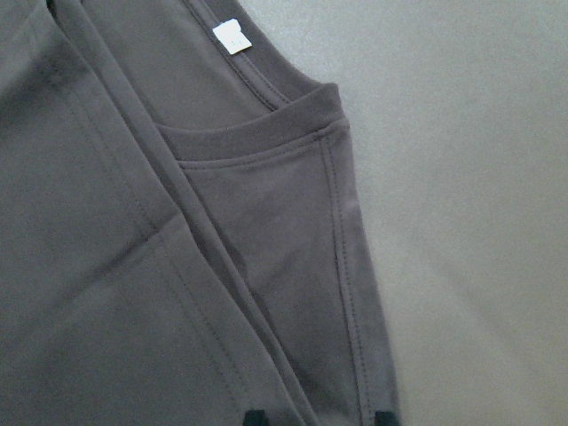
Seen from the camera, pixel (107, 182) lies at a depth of 8 inches.
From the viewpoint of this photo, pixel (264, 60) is 8 inches away.
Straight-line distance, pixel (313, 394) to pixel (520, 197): 5 inches.
